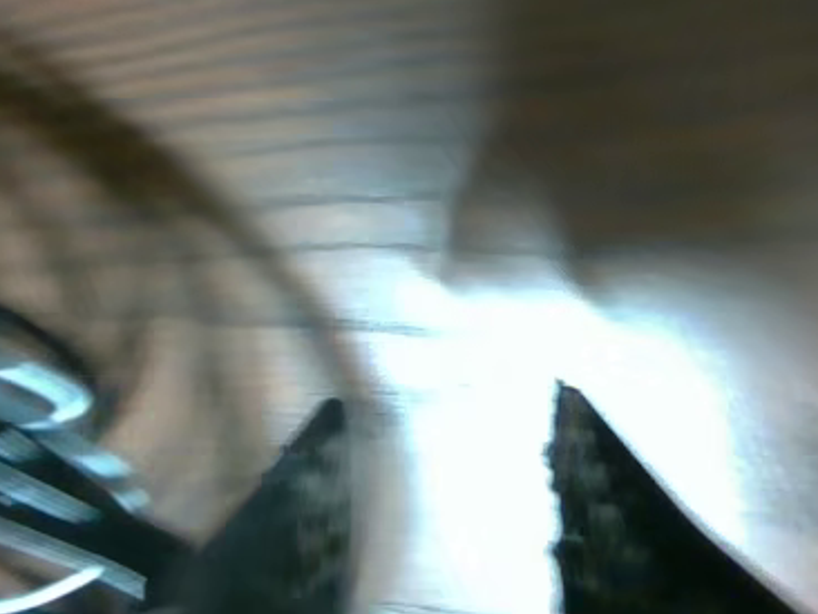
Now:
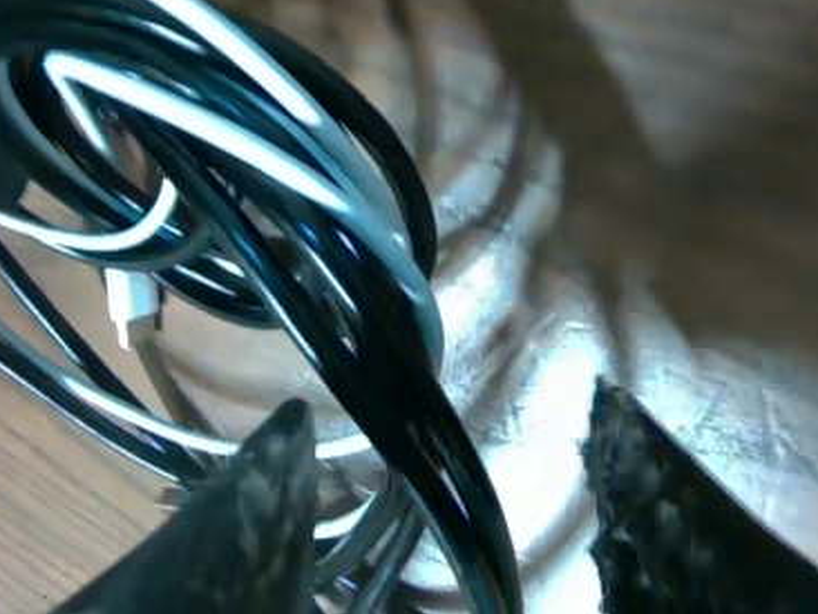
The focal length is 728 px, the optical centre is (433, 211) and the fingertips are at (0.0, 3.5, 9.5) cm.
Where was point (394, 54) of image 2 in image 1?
[5, 209]
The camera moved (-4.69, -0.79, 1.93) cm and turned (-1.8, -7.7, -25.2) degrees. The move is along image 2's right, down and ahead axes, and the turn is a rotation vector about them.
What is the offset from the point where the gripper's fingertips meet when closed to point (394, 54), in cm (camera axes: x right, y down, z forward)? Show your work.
In image 1: (5, 209)
Lens distortion: small
With the camera's turn undone = (5, 209) rotated by (1.8, 7.7, 25.2) degrees = (166, 37)
Parallax in x = 166 − 394 = -228 px
Pixels from centre = 166 − 433 = -267 px
Depth = (focal length × move right − pixels from centre × move ahead) ÷ parallax = (728 × (-4.69) − (-267) × 1.93) ÷ (-228) = (-3414.32 − (-515.31)) ÷ (-228) = -2899.01 ÷ (-228) = 12.7 cm
Right of the camera = (x − centre x) × depth ÷ focal length = (394 − 433) × 12.7 ÷ 728 = -0.7 cm
Down from the camera = (y − centre y) × depth ÷ focal length = (54 − 211) × 12.7 ÷ 728 = -2.7 cm
Offset = (right, down, depth) − fingertips = (-0.7, -2.7, 12.7) − (0.0, 3.5, 9.5) = (-0.7, -6.2, 3.2) cm
Between the fingers? no
